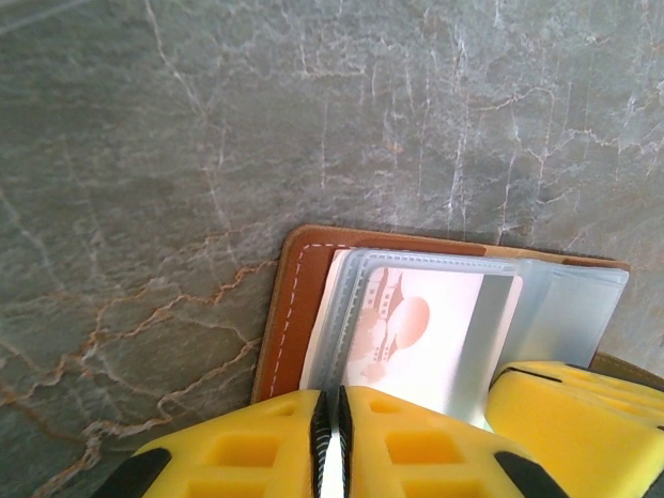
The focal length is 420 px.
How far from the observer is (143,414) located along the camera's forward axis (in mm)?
75

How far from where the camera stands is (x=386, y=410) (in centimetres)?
8.0

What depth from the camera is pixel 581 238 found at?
0.146 meters

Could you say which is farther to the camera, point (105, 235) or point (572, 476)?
point (572, 476)

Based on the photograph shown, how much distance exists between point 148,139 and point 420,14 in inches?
2.15

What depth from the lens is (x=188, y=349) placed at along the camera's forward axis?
0.249 feet

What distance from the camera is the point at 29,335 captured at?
0.060m

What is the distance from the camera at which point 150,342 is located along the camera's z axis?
71mm

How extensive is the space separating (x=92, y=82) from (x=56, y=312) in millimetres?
33

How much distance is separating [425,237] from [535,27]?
0.055m

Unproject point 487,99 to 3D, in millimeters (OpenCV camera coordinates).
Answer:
(35, -34, 96)

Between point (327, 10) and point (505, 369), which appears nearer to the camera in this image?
point (327, 10)

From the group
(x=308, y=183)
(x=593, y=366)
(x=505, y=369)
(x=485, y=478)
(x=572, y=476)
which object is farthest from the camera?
(x=593, y=366)

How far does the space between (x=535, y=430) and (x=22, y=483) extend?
111mm

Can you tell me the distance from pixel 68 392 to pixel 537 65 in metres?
0.120

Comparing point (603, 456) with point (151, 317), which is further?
point (603, 456)

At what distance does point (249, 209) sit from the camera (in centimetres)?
7.3

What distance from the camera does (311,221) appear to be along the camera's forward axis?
81mm

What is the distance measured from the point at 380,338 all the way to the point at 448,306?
0.82 inches

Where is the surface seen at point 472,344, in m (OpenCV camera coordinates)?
(0.037, 0.025, 0.112)

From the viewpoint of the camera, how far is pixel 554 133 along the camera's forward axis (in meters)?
0.116

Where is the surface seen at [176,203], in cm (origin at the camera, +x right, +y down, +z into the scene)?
(-2.4, -0.7, 6.6)

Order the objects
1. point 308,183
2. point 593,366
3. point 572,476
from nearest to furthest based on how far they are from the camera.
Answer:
point 308,183 < point 572,476 < point 593,366
